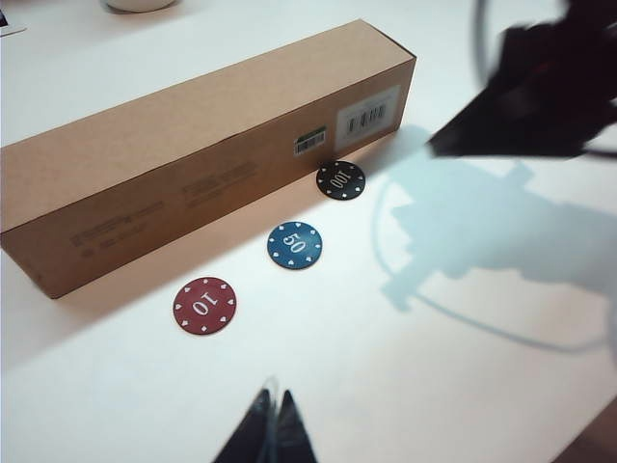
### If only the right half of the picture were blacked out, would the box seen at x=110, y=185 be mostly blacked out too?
No.

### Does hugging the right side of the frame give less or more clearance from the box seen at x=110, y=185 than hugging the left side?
More.

